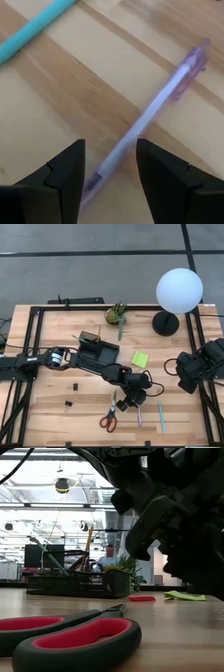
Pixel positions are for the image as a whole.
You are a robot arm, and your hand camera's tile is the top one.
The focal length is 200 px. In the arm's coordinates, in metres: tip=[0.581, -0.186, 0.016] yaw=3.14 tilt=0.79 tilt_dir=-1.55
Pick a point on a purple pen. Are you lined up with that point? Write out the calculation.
Purple pen: at (167, 93)
Spot straight below the gripper: (112, 149)
Error right in the image ≈ 0.035 m
Error up in the image ≈ 0.034 m
Image right, in the arm's axes = (cos(yaw), sin(yaw)) = (cos(3.14), sin(3.14)) = (-1.000, 0.002)
Image up, in the arm's axes = (-sin(yaw), cos(yaw)) = (-0.002, -1.000)
Move = error right × image right + error up × image up = 0.035 × (-1.000, 0.002) + 0.034 × (-0.002, -1.000) = (-0.035, -0.034) m
Goal = tip + move = (0.581, -0.186) + (-0.035, -0.034) = (0.546, -0.220) m
Distance to move = √((-0.035)² + (-0.034)²) = 0.049 m
Lined up (within 0.02 m)? 0.049 ≥ 0.02, so no
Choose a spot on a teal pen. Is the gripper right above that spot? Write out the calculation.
Teal pen: at (27, 33)
Spot straight below the gripper: (112, 149)
Error right in the image ≈ -0.054 m
Error up in the image ≈ 0.076 m
Image right, in the arm's axes = (cos(yaw), sin(yaw)) = (cos(3.14), sin(3.14)) = (-1.000, 0.002)
Image up, in the arm's axes = (-sin(yaw), cos(yaw)) = (-0.002, -1.000)
Move = error right × image right + error up × image up = -0.054 × (-1.000, 0.002) + 0.076 × (-0.002, -1.000) = (0.054, -0.076) m
Goal = tip + move = (0.581, -0.186) + (0.054, -0.076) = (0.635, -0.262) m
Distance to move = √(0.054² + (-0.076)²) = 0.093 m
Lined up (within 0.02 m)? 0.093 ≥ 0.02, so no
